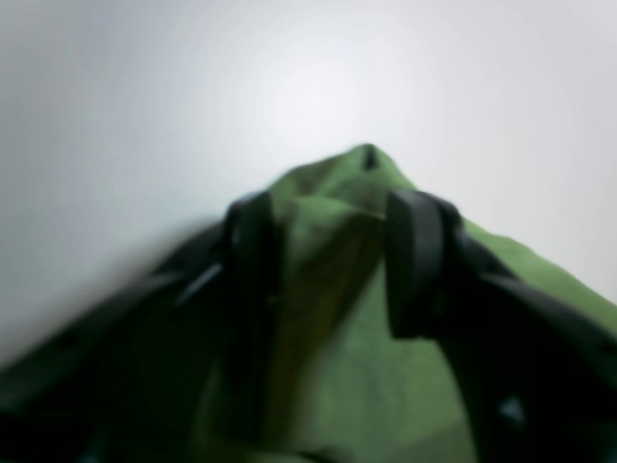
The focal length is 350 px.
I'd like to know how much farther the spot at pixel (527, 26) is than the spot at pixel (232, 22) from where the camera is. Give it in centimetres. Answer: 6 cm
Which one's nearer, the spot at pixel (324, 52) or the spot at pixel (26, 60)? Answer: the spot at pixel (26, 60)
Guess how far the spot at pixel (218, 128) is from the lens. Give it in centimetres. Answer: 13 cm
Quick sanity check: the spot at pixel (11, 256) more than 20 cm out from the camera? Answer: no
does the camera sit more than 50 cm from the spot at pixel (586, 153) Answer: no
How far off is the spot at pixel (586, 153) from the spot at pixel (232, 22) (centimetres)? Answer: 23 cm
